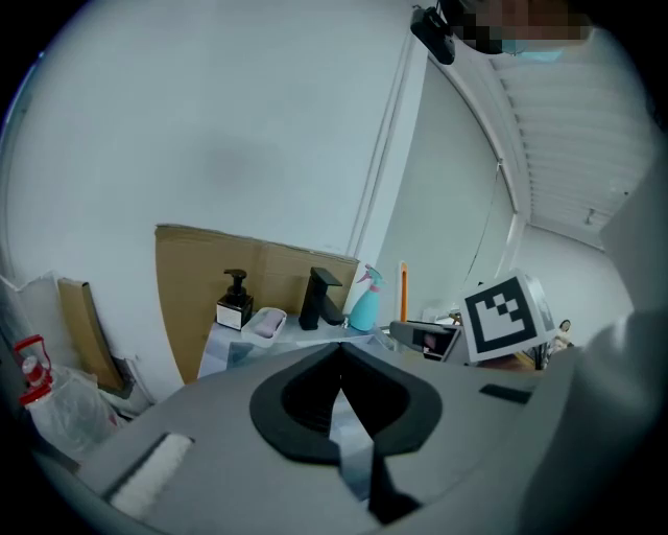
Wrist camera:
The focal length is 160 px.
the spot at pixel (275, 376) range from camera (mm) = 63
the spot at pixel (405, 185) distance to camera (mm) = 747
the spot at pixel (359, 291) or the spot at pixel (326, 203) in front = spot at pixel (326, 203)
